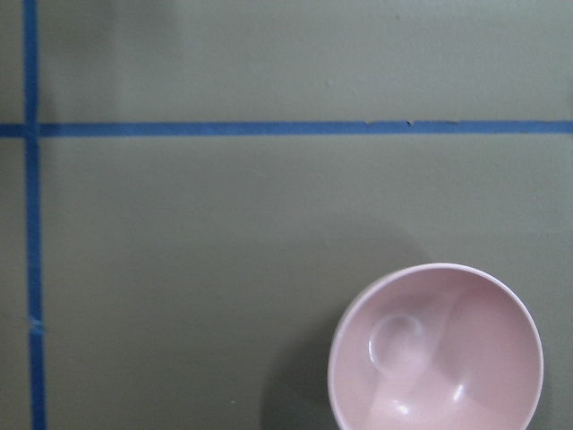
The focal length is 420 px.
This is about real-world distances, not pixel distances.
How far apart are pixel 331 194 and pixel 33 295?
21.9 centimetres

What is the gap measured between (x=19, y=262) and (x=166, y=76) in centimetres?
16.3

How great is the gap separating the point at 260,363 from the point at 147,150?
0.560 ft

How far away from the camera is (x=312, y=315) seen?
11.90 inches

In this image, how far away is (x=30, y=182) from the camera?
28.5 centimetres

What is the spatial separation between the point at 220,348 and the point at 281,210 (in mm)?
108

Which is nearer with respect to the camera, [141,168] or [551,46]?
[141,168]

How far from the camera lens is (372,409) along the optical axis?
11.48 inches

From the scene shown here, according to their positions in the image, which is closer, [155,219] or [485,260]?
[155,219]

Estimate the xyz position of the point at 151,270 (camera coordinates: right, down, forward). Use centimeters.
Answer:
(-9.5, 3.7, 29.2)

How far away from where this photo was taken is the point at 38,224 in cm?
28.5

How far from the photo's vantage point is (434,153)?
12.14 inches

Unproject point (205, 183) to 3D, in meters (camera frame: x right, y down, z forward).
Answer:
(-0.058, -0.024, 0.295)

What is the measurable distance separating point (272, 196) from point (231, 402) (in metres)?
0.150

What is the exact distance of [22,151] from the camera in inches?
11.18

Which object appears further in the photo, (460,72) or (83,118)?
(460,72)

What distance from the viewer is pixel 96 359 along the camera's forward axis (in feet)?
0.949

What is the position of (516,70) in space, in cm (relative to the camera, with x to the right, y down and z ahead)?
(17.3, -11.1, 31.3)

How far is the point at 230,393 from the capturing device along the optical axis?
0.976ft

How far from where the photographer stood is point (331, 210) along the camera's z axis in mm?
302

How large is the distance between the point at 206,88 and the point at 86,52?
0.085 meters
